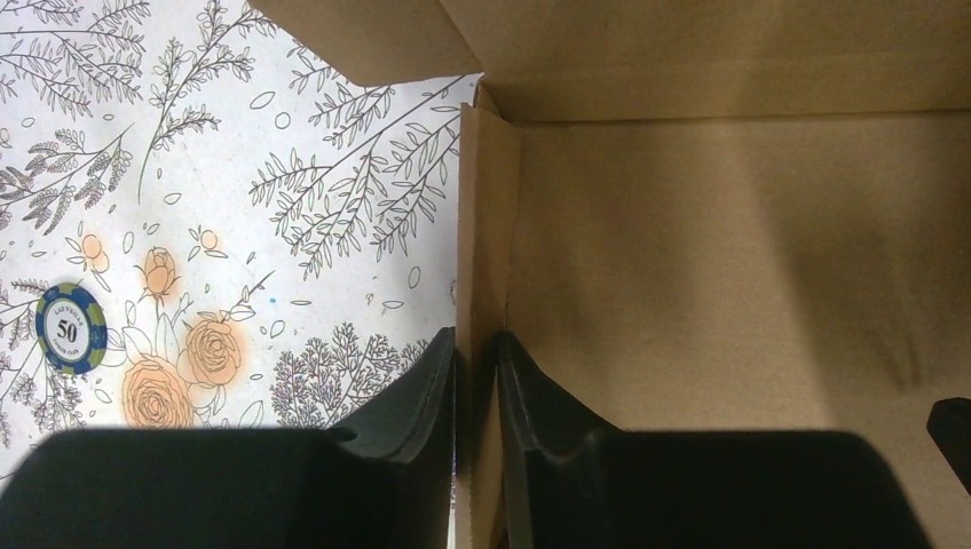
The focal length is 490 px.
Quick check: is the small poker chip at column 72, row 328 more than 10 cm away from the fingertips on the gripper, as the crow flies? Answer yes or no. yes
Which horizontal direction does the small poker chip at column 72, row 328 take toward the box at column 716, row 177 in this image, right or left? right
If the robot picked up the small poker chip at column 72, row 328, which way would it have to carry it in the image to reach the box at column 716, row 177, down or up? up
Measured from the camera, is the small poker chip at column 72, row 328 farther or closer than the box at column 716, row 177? farther
